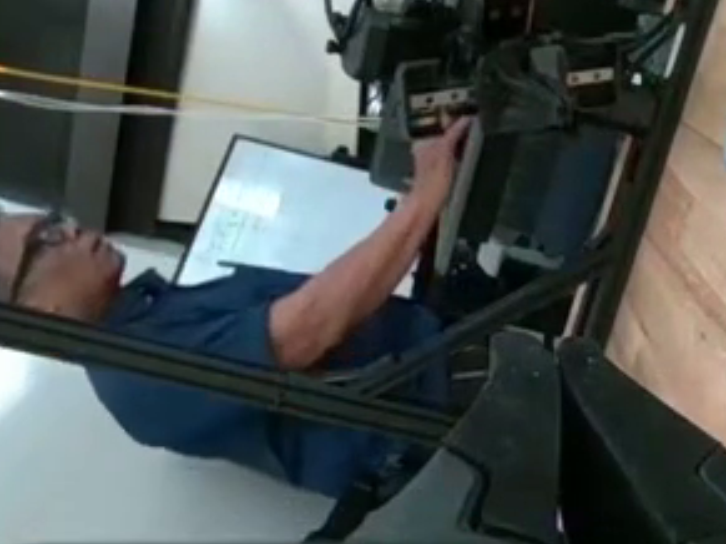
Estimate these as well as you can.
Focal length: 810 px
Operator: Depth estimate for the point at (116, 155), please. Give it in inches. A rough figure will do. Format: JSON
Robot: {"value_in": 127}
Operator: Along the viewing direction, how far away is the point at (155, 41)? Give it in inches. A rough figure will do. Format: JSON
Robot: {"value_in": 120}
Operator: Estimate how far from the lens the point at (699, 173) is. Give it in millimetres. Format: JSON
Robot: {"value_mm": 605}
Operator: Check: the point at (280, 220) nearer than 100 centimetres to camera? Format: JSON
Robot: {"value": false}
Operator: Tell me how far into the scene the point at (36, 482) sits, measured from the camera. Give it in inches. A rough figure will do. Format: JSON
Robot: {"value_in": 95}
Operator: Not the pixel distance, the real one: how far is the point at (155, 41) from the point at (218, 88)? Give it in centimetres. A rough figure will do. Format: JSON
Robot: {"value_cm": 27}
